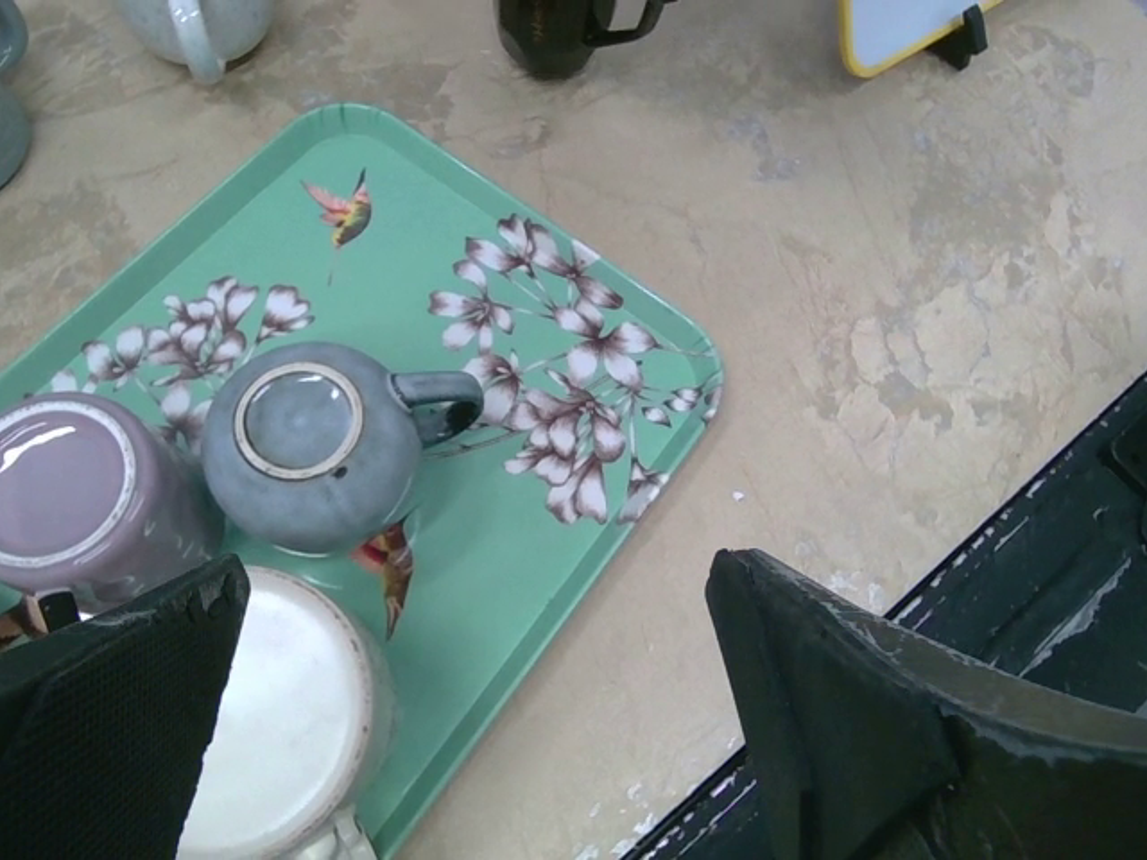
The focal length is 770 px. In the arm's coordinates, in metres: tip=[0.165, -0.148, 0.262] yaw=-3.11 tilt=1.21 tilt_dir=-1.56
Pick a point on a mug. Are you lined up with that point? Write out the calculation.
Mug: at (83, 515)
Going straight down, the gripper lands at: (484, 675)
Offset right in the picture ≈ -0.161 m
Offset up in the picture ≈ 0.051 m
Picture right, in the arm's axes = (cos(yaw), sin(yaw)) = (cos(-3.11), sin(-3.11)) = (-1.000, -0.032)
Picture up, in the arm's axes = (-sin(yaw), cos(yaw)) = (0.032, -1.000)
Move = offset right * picture right + offset up * picture up = -0.161 * (-1.000, -0.032) + 0.051 * (0.032, -1.000) = (0.163, -0.046) m
Goal = tip + move = (0.165, -0.148) + (0.163, -0.046) = (0.328, -0.194) m
Distance to move = sqrt(0.163^2 + (-0.046)^2) = 0.169 m
Lined up (within 0.02 m)? 0.169 >= 0.02, so no
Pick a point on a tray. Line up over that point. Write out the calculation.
Tray: at (515, 536)
Going straight down, the gripper lands at: (484, 675)
Offset right in the picture ≈ 0.014 m
Offset up in the picture ≈ 0.070 m
Picture right, in the arm's axes = (cos(yaw), sin(yaw)) = (cos(-3.11), sin(-3.11)) = (-1.000, -0.032)
Picture up, in the arm's axes = (-sin(yaw), cos(yaw)) = (0.032, -1.000)
Move = offset right * picture right + offset up * picture up = 0.014 * (-1.000, -0.032) + 0.070 * (0.032, -1.000) = (-0.012, -0.070) m
Goal = tip + move = (0.165, -0.148) + (-0.012, -0.070) = (0.153, -0.218) m
Distance to move = sqrt((-0.012)^2 + (-0.070)^2) = 0.071 m
Lined up to begin with (within 0.02 m)? 0.071 >= 0.02, so no
